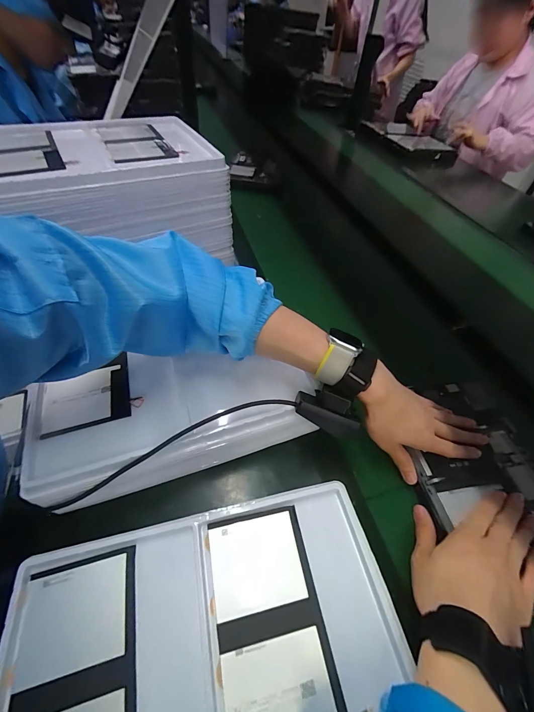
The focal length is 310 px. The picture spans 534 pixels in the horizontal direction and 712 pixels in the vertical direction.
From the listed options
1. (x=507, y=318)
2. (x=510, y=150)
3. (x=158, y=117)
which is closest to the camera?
(x=158, y=117)

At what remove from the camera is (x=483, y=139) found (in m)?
1.170

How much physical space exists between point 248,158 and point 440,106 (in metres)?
1.188

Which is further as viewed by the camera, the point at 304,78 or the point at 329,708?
the point at 304,78

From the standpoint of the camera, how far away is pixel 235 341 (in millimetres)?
311

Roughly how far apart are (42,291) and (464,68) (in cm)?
189.1

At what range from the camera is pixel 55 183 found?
37.2 centimetres

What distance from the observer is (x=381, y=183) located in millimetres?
1081

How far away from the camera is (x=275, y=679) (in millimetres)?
247

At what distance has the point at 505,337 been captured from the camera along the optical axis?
64.9cm

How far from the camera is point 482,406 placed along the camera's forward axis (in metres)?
0.428

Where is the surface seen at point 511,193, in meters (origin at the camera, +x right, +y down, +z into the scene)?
(0.957, -0.635, 1.213)

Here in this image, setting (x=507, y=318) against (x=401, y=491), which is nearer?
(x=401, y=491)

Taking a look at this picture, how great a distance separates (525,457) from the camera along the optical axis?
38.5 centimetres

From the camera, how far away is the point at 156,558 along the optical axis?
29.9 cm

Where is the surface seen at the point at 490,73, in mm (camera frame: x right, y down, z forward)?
(895, -1134, 1245)

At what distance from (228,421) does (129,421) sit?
111 millimetres

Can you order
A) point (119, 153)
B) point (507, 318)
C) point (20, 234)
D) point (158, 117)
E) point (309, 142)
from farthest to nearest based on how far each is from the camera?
1. point (309, 142)
2. point (507, 318)
3. point (158, 117)
4. point (119, 153)
5. point (20, 234)

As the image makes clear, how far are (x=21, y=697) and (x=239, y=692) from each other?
0.166 m

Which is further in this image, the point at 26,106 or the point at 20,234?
the point at 26,106

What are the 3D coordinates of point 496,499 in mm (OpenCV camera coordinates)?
(254, 158, 343)

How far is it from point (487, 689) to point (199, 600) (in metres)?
0.220

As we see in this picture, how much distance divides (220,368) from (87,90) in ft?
3.355
